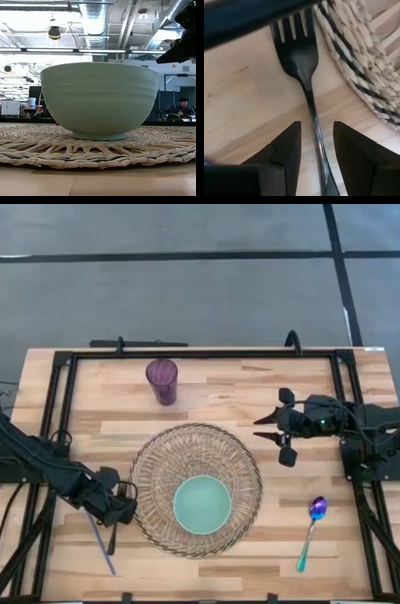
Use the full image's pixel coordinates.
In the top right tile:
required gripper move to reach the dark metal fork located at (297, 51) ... left 1.4 centimeters / up 4.6 centimeters / forward 2.0 centimeters
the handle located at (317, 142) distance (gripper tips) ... 3.8 centimeters
